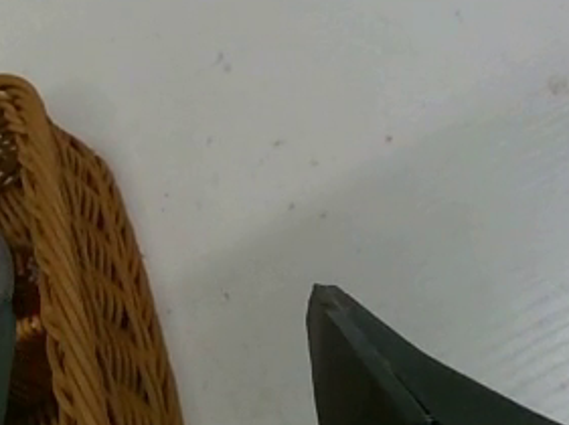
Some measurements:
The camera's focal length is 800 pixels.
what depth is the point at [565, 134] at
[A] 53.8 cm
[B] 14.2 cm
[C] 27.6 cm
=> C
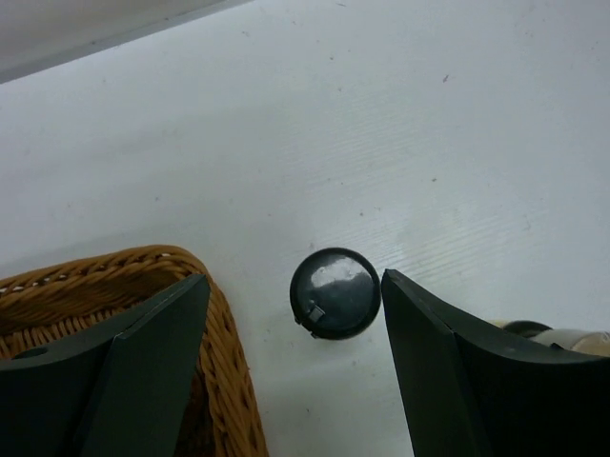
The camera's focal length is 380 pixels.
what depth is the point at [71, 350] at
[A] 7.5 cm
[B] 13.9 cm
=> A
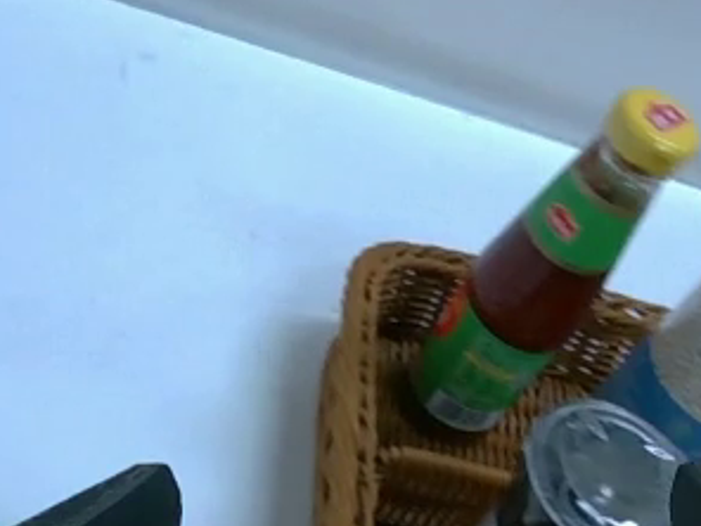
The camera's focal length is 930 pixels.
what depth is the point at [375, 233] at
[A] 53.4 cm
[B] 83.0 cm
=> A
